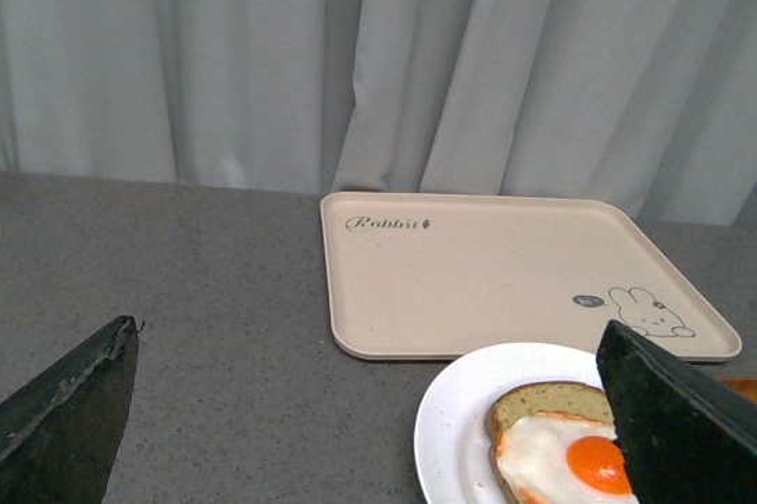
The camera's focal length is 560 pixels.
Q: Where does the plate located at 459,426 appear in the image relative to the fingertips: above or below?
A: below
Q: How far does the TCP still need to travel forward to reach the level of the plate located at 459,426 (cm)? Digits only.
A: 19.3
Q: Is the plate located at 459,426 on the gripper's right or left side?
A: right
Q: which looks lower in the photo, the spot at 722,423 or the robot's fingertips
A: the spot at 722,423
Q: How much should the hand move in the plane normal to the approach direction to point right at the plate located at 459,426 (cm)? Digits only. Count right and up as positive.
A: 9.5, -24.8
